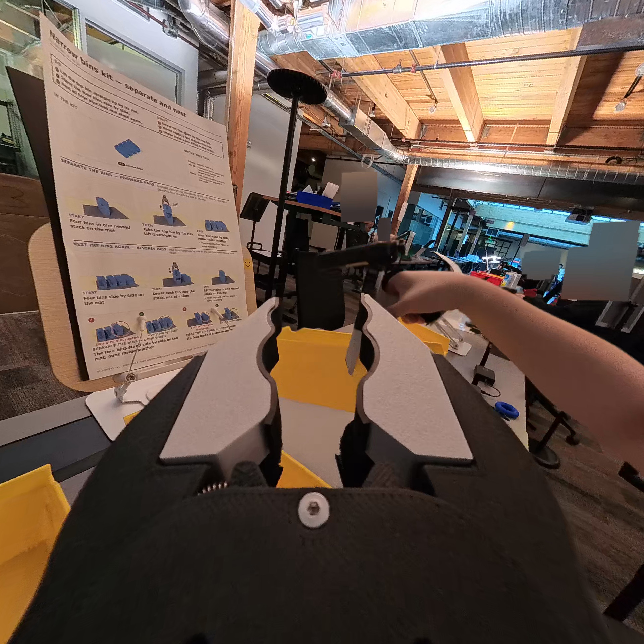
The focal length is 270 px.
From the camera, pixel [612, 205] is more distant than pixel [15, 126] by 0.85m.
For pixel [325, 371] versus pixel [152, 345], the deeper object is pixel [325, 371].
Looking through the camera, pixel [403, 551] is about 0.05m away.
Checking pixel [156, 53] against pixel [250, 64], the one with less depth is pixel [250, 64].
